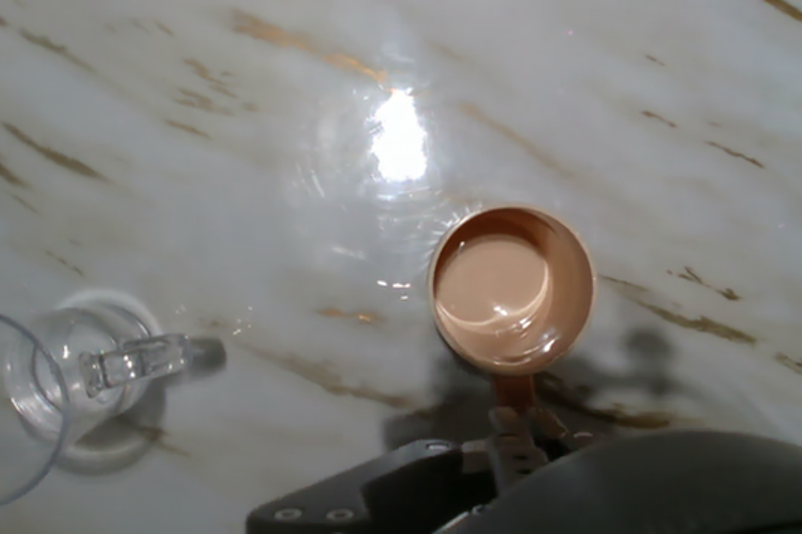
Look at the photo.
[request] Which way should the wrist camera pan, right or left, to bring the marble slab located at x=217, y=155 to the middle of the image?
[reply] left
[request] A person stands in front of the camera, facing it. Which of their hands, right or left, is nearer to the handle located at x=151, y=357?
[reply] right
[request] If a loop walks image rows from top to bottom, which of the marble slab located at x=217, y=155 or the handle located at x=151, y=357 does it hit last?
[reply] the handle
